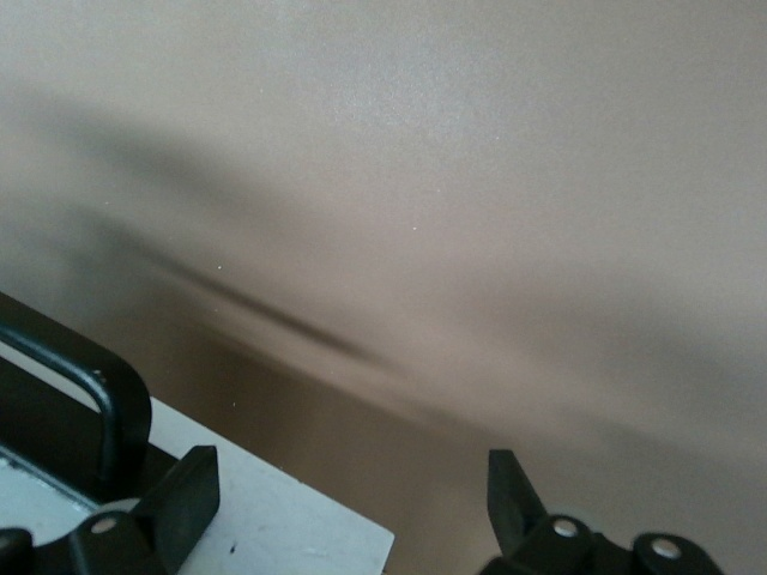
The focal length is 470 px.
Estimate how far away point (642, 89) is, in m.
0.211
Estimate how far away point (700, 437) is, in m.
0.230
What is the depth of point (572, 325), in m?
0.238
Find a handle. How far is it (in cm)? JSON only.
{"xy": [32, 334], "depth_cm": 14.3}
